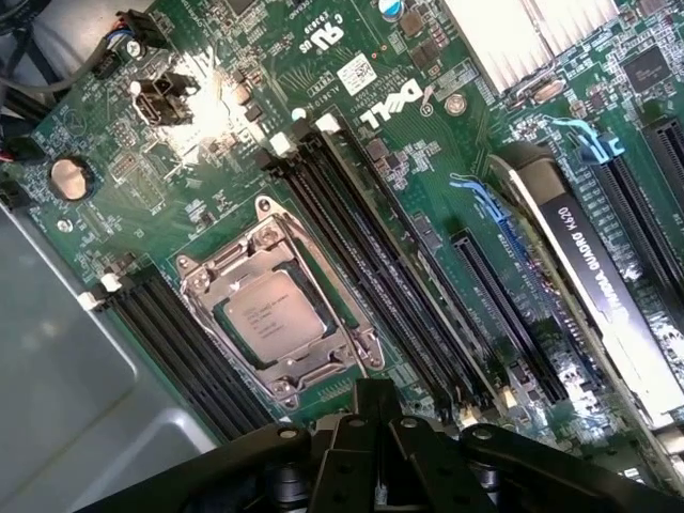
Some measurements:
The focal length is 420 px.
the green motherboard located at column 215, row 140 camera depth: 192 mm
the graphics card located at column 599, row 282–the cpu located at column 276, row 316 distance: 140 mm
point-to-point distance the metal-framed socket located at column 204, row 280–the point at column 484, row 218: 136 mm
